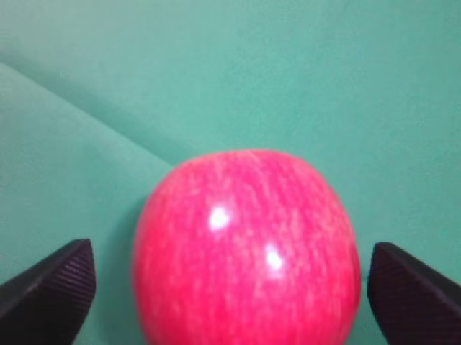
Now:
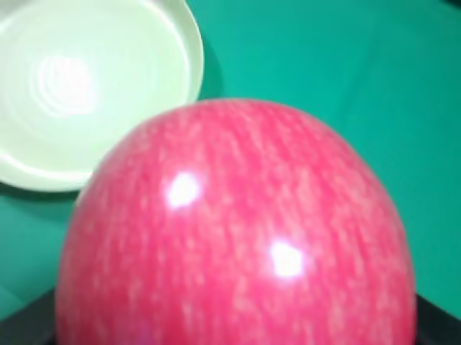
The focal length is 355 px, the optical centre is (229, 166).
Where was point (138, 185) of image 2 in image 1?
moved
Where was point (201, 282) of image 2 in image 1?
moved
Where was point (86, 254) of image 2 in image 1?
moved
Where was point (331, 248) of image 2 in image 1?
moved
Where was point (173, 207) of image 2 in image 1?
moved
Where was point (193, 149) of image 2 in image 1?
moved
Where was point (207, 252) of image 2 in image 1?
moved
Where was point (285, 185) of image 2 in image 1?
moved
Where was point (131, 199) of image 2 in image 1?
moved
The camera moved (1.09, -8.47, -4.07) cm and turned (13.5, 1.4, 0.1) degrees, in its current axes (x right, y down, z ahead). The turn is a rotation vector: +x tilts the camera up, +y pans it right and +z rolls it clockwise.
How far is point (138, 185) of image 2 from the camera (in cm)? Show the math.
Match in image 1: it moved, so can't triangulate
Depth by eye: about 6.2 cm
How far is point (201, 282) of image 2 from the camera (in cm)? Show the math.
Match in image 1: it moved, so can't triangulate
Depth by eye: about 5.3 cm
